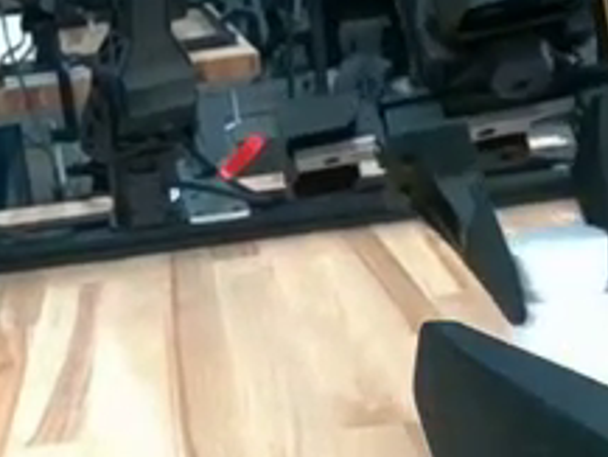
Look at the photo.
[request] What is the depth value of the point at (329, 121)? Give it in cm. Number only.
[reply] 36.7
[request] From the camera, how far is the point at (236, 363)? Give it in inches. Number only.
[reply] 22.2
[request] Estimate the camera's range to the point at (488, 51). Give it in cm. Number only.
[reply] 36.7
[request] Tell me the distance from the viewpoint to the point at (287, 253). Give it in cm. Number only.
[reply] 73.2
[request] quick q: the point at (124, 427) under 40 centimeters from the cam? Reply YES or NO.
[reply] NO.
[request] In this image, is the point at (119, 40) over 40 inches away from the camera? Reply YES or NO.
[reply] NO.
